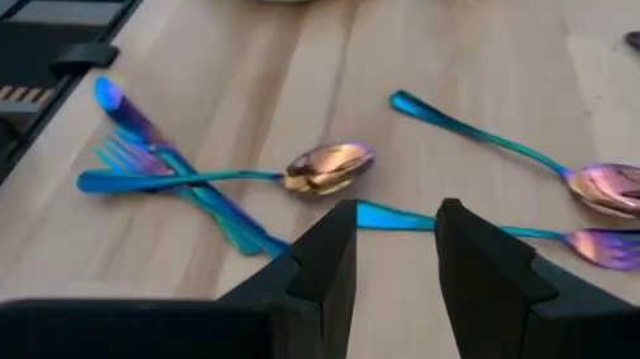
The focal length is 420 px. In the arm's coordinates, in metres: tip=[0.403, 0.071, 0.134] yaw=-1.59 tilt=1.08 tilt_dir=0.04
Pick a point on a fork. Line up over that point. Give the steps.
Fork: pixel (638, 246)
Where the gripper would land: (408, 356)
Offset right in the image ≈ 0.137 m
Offset up in the image ≈ 0.055 m
Image right, in the arm's axes = (cos(yaw), sin(yaw)) = (cos(-1.59), sin(-1.59)) = (-0.019, -1.000)
Image up, in the arm's axes = (-sin(yaw), cos(yaw)) = (1.000, -0.019)
Move = offset right * image right + offset up * image up = 0.137 * (-0.019, -1.000) + 0.055 * (1.000, -0.019) = (0.052, -0.138) m
Target = tip + move = (0.403, 0.071) + (0.052, -0.138) = (0.455, -0.067) m
Length of the move = sqrt(0.052^2 + (-0.138)^2) = 0.147 m
Lined up to begin with (within 0.02 m)? 0.147 >= 0.02, so no
